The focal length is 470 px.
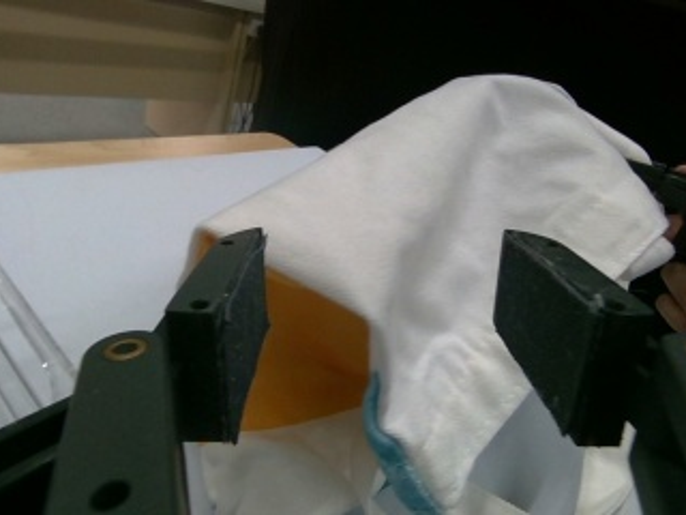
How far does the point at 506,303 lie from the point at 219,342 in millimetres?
66

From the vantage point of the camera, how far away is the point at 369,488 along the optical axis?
22.4cm

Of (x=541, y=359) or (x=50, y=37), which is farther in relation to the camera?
(x=50, y=37)

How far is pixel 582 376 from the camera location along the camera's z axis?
3.03 inches

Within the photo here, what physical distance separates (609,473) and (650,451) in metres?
0.276

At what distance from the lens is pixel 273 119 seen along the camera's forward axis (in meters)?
1.585

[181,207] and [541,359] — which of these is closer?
[541,359]

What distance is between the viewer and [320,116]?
5.262 ft

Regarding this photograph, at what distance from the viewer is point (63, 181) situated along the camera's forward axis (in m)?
0.380

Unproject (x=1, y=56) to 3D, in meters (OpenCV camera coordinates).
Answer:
(-0.945, -0.554, 1.263)

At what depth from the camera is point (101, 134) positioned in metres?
2.049

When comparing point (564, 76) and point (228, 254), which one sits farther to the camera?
point (564, 76)

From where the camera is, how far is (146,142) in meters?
0.530

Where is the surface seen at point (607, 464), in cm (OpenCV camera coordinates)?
(17.0, 13.3, 29.9)

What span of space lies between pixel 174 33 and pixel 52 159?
1.396m

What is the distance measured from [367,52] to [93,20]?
83.9 cm

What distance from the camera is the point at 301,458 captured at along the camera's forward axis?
22.9cm

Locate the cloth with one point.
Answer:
[481,215]
